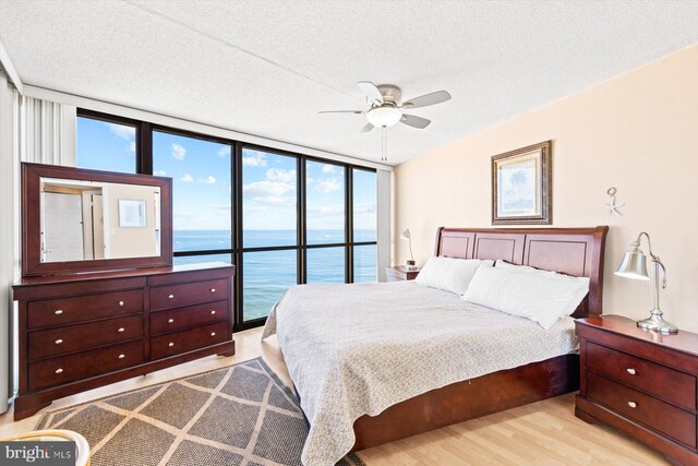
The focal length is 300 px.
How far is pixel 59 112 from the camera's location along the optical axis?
2.70 metres

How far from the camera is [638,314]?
2.35 m

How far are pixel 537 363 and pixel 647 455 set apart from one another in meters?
0.68

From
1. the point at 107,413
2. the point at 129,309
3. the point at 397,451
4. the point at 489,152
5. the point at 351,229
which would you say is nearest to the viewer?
the point at 397,451

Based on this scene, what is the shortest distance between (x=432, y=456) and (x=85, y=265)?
3157 mm

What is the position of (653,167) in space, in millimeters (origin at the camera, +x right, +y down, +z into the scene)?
(2295, -493, 2277)

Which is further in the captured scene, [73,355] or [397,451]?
[73,355]

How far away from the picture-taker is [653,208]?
7.47ft

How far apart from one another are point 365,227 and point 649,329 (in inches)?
164

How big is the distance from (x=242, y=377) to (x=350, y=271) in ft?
9.16

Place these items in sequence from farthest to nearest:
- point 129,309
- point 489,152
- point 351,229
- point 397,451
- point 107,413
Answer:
point 351,229 → point 489,152 → point 129,309 → point 107,413 → point 397,451

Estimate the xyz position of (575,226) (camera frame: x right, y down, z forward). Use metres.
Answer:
(2.11, -0.06, 2.81)

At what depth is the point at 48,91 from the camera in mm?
2582

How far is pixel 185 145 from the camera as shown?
4.07 meters

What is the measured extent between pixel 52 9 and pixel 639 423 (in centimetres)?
420

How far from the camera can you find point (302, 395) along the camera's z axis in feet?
6.02

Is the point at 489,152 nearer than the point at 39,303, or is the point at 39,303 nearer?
the point at 39,303

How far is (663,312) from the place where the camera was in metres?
2.21

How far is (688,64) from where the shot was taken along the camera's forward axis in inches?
81.7

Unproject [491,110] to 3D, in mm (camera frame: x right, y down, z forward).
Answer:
(1468, -1260, 3119)

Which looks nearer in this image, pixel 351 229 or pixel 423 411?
pixel 423 411

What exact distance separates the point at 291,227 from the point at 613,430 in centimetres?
404

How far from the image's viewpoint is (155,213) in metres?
3.11
